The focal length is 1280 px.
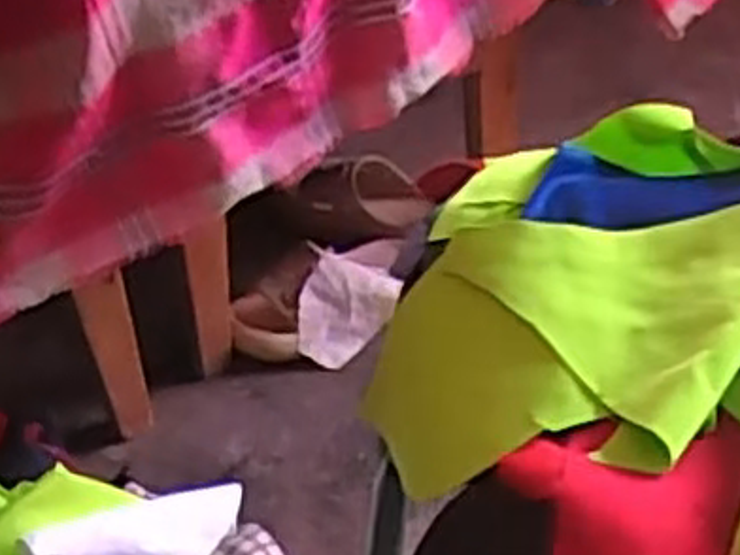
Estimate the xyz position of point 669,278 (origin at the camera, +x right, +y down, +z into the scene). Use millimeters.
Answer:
(137, 1, 590)

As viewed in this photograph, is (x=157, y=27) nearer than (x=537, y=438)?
No

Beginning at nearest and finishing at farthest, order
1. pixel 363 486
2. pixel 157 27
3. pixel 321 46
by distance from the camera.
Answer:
pixel 157 27 < pixel 321 46 < pixel 363 486

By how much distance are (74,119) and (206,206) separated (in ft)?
0.46

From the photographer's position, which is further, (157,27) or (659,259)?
(157,27)

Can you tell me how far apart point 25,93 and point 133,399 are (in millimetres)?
371

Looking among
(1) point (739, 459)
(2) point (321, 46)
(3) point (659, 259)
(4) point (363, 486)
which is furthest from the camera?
(4) point (363, 486)

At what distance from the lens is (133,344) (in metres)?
1.19

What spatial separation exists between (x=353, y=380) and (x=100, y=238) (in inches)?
15.41

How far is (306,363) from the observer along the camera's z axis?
1.33 metres

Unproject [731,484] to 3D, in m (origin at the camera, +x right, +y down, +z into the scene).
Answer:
(0.143, 0.082, 0.508)

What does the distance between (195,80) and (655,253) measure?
0.44 meters

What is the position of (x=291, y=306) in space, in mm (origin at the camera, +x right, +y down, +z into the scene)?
(-82, 31, 1337)

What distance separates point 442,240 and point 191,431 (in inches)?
25.18

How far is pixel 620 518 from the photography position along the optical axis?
0.49 m

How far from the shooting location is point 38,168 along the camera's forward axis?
36.77 inches

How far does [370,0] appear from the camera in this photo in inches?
38.91

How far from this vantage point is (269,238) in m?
1.50

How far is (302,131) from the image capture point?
40.20 inches

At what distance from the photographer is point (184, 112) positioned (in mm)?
947

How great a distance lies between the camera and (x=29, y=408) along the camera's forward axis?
1328mm

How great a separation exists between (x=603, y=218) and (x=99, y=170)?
1.462 feet

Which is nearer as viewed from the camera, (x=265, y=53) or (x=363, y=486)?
(x=265, y=53)
